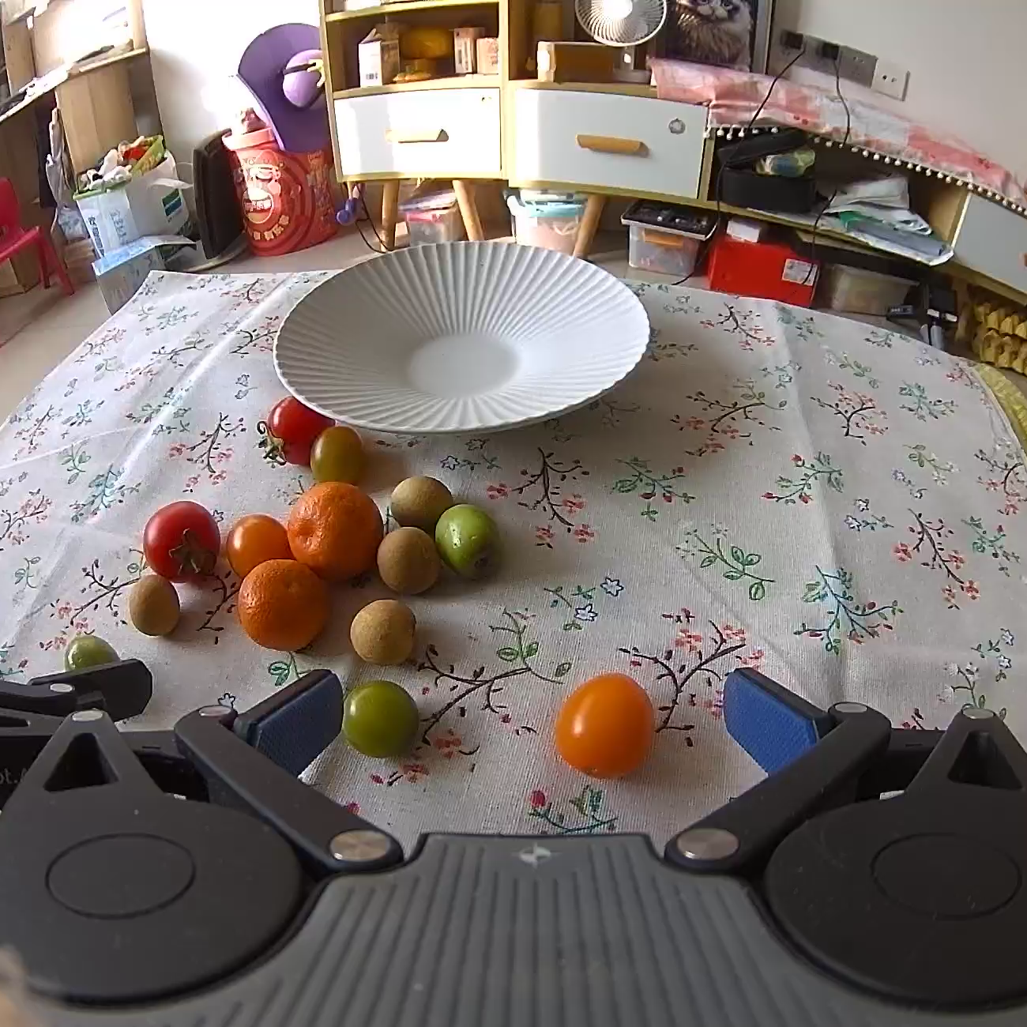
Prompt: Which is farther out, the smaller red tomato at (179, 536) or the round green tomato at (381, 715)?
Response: smaller red tomato

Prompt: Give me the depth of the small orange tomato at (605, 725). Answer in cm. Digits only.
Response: 17

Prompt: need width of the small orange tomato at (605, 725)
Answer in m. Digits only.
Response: 0.03

